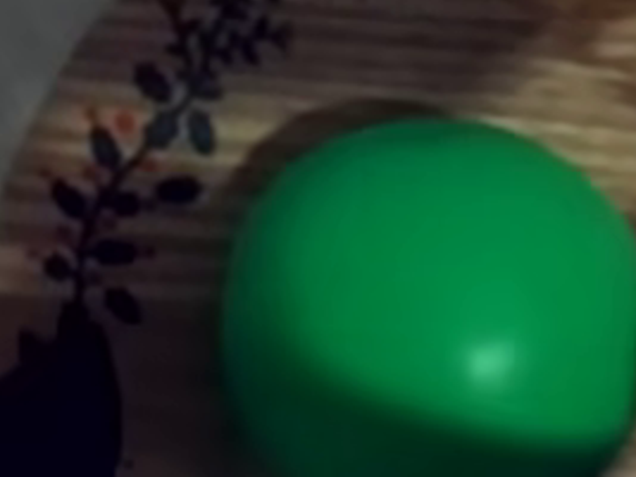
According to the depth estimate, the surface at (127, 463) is 17.5 cm from the camera.
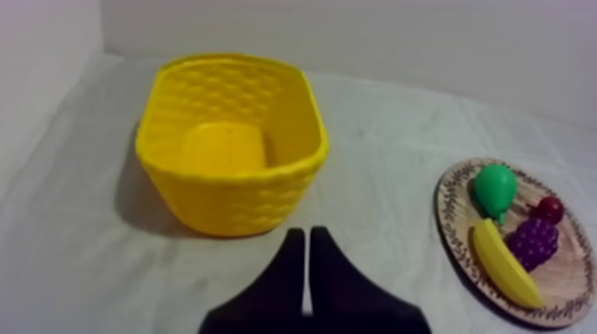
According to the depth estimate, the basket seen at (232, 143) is 48.6 cm from the camera.
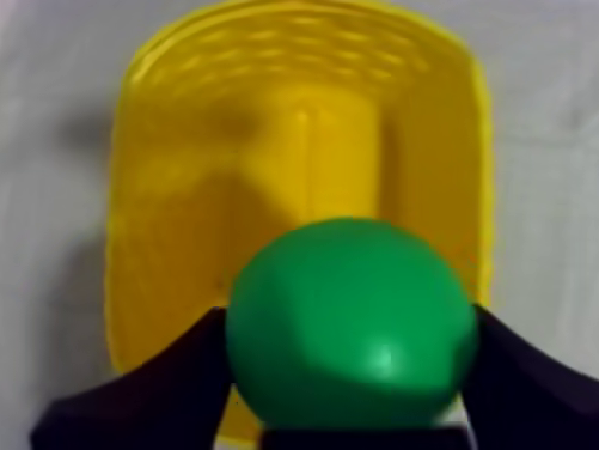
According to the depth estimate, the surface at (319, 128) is 33.2 cm from the camera.
